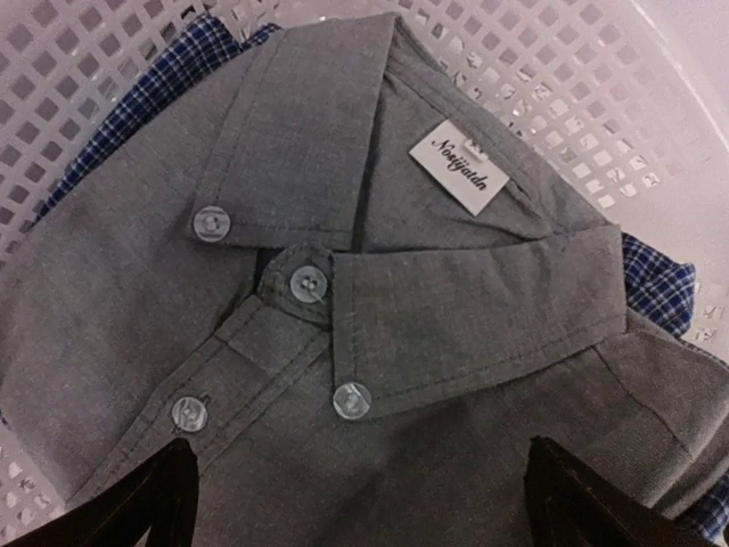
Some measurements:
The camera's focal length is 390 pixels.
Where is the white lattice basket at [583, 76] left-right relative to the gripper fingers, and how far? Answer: Right 9.4 cm
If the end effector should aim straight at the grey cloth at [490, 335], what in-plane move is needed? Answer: Right 4.2 cm / up 1.5 cm
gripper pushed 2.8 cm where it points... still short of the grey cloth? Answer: Yep
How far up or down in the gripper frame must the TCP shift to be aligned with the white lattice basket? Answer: Up 10.3 cm
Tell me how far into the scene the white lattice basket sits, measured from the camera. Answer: 13.2 cm
